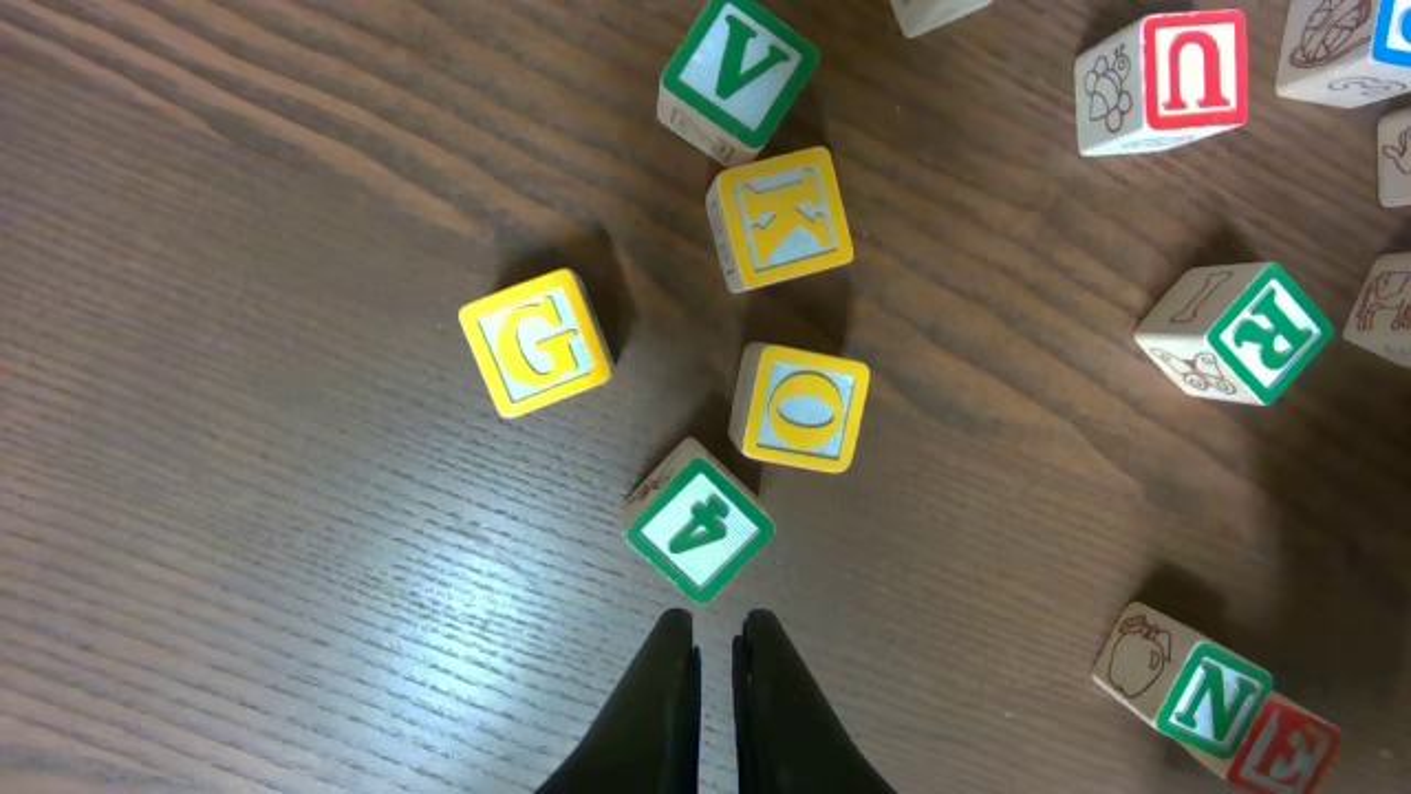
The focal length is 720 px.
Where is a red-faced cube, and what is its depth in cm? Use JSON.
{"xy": [1162, 76], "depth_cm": 18.7}
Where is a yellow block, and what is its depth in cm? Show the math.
Position in the image: (532, 327)
Endpoints: (478, 366), (595, 320)
Size in pixels = sqrt((595 - 478)**2 + (366 - 320)**2) = 126 px
Physical size ~ 3.1 cm
Distance = focal length * physical size / size in pixels = 720 * 3.1 / 126 = 17.7 cm
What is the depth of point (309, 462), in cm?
20.4
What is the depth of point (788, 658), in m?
0.078
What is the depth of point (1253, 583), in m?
0.240
